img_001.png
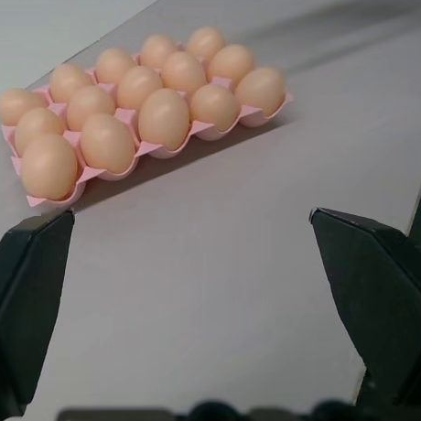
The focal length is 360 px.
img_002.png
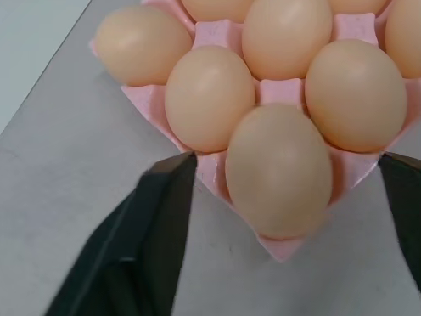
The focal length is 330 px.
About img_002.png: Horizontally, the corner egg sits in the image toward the right.
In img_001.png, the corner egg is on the left.
